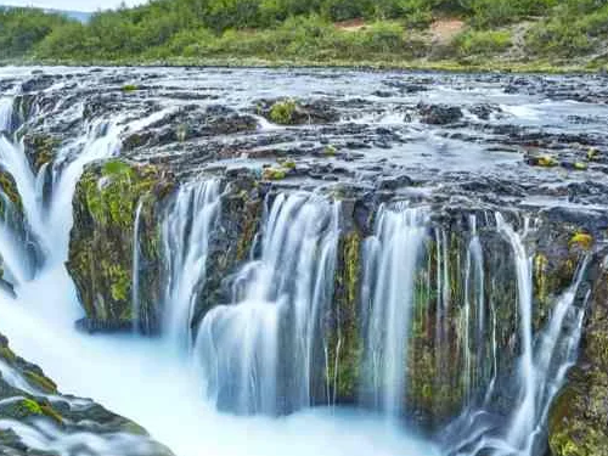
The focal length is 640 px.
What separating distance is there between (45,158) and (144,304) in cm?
598

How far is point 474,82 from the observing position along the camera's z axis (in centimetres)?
2394

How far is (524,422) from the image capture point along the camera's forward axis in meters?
6.25

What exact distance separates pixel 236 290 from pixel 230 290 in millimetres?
85

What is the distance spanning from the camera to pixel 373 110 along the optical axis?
51.6 ft

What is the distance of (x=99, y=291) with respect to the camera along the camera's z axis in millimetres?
10034

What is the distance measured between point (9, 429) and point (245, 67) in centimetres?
2948

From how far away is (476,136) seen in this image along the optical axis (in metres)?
12.7

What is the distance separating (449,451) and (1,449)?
444cm

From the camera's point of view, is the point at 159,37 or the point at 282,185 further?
the point at 159,37

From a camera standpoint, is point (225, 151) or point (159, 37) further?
point (159, 37)

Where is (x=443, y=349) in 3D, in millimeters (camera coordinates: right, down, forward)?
(1554, 1359, 7207)

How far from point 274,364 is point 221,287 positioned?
4.22 feet

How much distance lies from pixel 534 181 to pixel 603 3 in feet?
107

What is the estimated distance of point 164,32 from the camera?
4902 cm

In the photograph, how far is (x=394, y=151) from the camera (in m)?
11.5

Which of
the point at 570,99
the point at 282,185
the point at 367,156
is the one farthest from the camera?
the point at 570,99

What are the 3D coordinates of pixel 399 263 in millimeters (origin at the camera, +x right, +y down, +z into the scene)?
(1115, 413, 7547)

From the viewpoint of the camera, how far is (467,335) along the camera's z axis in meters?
7.06

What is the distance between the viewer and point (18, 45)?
5400 cm

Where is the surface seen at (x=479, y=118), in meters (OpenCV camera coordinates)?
(4.02, -2.51, 14.85)

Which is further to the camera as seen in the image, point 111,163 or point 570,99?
point 570,99

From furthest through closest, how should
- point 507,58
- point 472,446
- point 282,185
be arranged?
point 507,58
point 282,185
point 472,446
